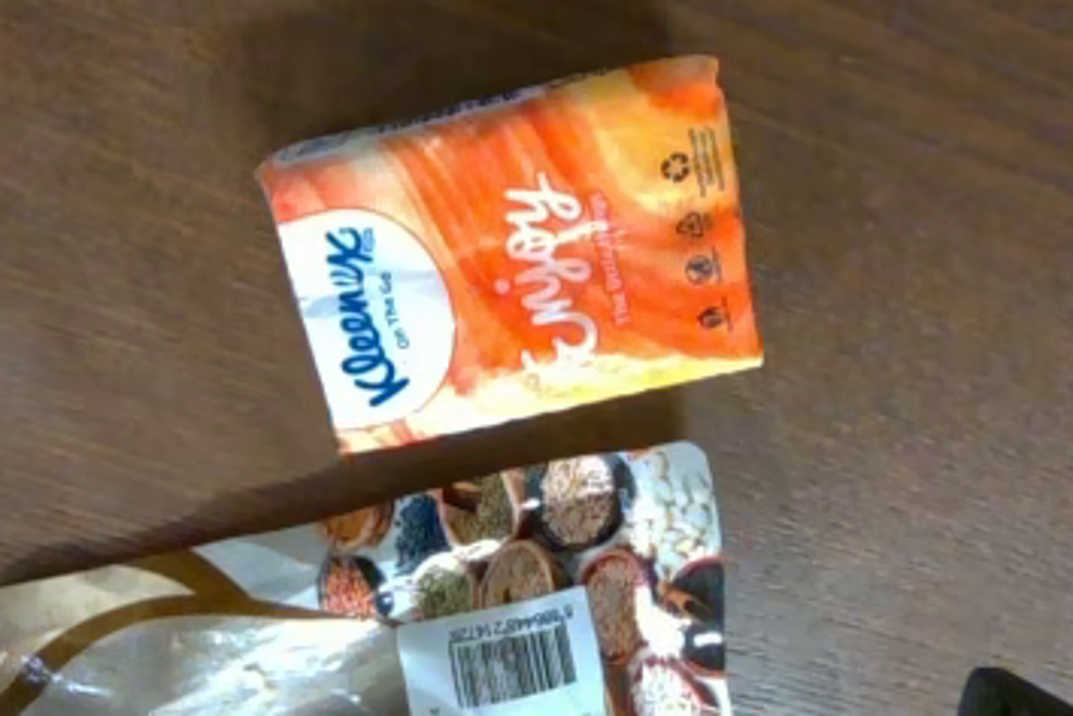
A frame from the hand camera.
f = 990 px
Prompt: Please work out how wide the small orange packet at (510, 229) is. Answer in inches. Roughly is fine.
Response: Looks like 3 inches.

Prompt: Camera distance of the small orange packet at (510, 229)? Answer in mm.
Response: That's 157 millimetres.

